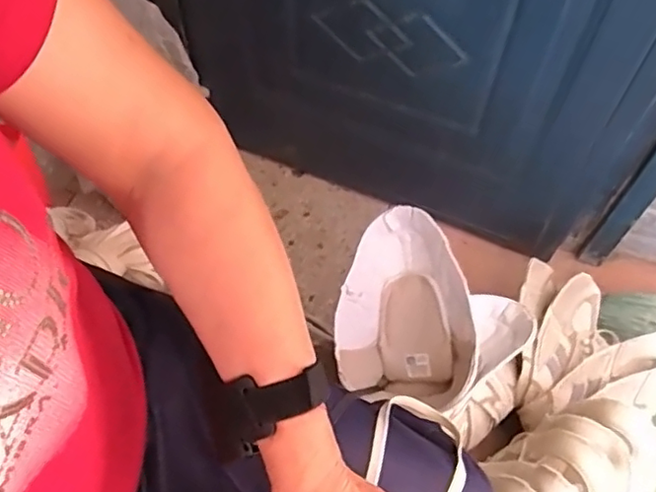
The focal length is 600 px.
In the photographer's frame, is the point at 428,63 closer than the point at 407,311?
No

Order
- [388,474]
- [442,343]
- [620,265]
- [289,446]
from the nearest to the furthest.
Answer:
[289,446] < [388,474] < [442,343] < [620,265]

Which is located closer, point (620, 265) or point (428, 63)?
point (428, 63)

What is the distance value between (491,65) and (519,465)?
478 mm

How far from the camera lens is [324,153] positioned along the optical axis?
103.9cm

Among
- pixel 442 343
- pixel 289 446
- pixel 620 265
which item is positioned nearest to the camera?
pixel 289 446

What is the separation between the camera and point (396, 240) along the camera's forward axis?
0.665 m

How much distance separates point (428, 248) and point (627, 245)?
474 millimetres

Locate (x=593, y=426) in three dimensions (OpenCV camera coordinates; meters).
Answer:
(0.290, 0.198, 0.668)

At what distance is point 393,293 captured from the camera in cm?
66.5

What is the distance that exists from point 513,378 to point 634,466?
0.555 ft

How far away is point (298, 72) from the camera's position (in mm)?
907

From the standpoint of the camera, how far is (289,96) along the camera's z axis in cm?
96.7

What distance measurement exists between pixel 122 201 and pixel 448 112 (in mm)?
602

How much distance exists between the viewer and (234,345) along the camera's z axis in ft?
1.086

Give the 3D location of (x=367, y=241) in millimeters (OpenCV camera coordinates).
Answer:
(42, -5, 651)

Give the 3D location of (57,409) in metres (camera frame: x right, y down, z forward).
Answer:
(-0.113, 0.068, 0.245)

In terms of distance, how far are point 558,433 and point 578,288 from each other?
213 millimetres

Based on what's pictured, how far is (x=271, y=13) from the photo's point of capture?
82.5cm

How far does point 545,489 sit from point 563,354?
203 mm

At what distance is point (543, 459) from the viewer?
0.677 m

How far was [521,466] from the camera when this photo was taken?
68.1 centimetres

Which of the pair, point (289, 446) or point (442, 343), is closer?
point (289, 446)
